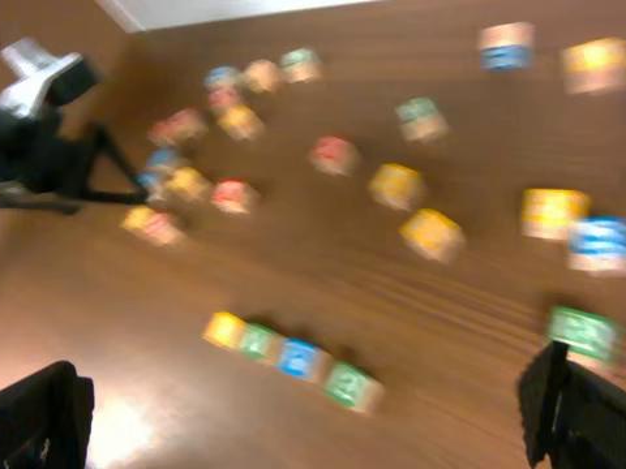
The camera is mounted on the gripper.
larger camera distance pixel (365, 347) or pixel (262, 254): Pixel (262, 254).
larger camera distance pixel (188, 189) or pixel (365, 262): Pixel (188, 189).
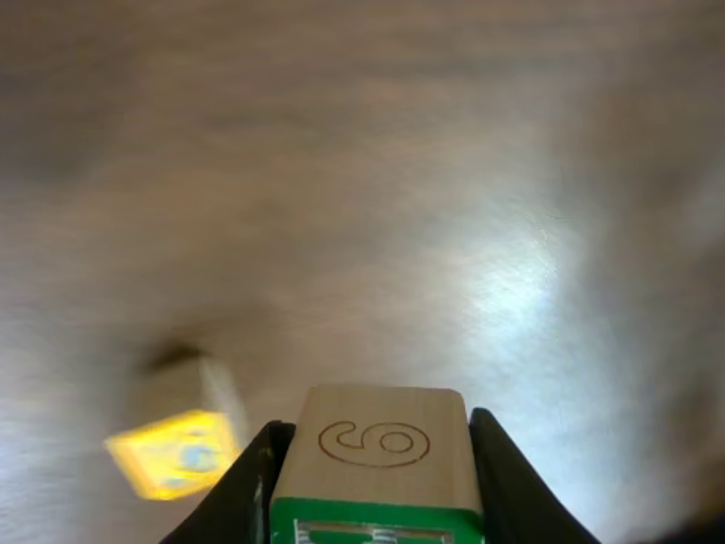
larger camera distance pixel (568, 62) or pixel (166, 79): Pixel (568, 62).
larger camera distance pixel (172, 251) or pixel (671, 139): Pixel (671, 139).
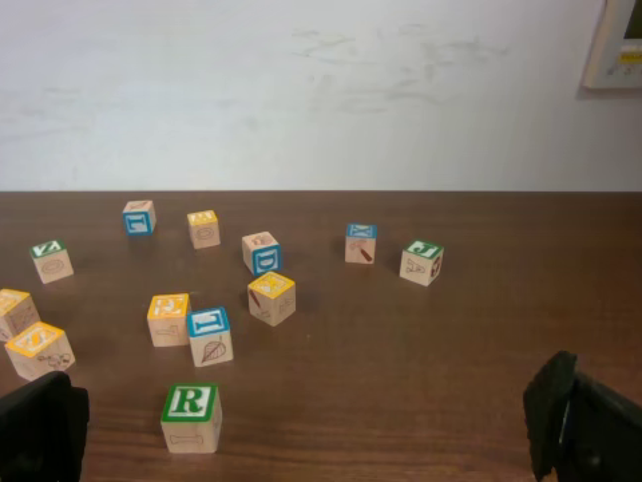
larger camera distance pixel (18, 342) or pixel (217, 184): Pixel (217, 184).
larger camera distance pixel (601, 351) or pixel (335, 399): Pixel (601, 351).
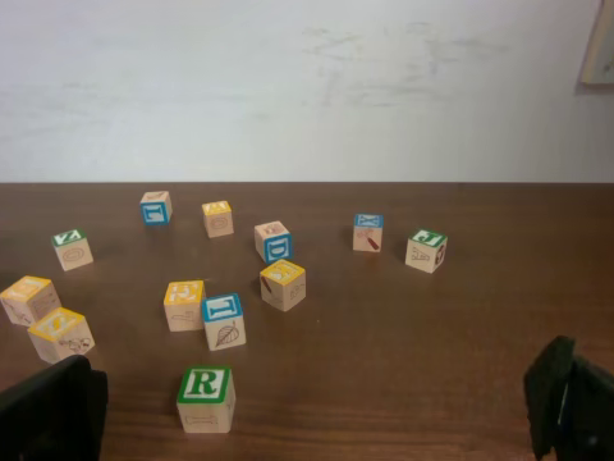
larger camera distance pixel (198, 240) or pixel (267, 176): Pixel (267, 176).
larger camera distance pixel (403, 345) or pixel (544, 36): Pixel (544, 36).
